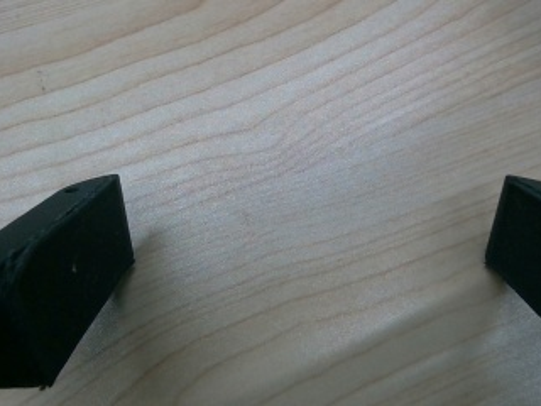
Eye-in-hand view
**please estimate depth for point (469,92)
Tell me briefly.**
Maybe 130 millimetres.

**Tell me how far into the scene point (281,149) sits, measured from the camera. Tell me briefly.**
124 millimetres or so.

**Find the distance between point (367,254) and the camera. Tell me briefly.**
Around 115 millimetres.

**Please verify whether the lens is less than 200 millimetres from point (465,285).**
Yes.

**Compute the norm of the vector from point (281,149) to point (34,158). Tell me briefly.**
About 82 millimetres, straight-line.

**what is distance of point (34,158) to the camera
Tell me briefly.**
About 125 millimetres from the camera.

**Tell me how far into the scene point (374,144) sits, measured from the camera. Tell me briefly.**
Close to 125 millimetres.

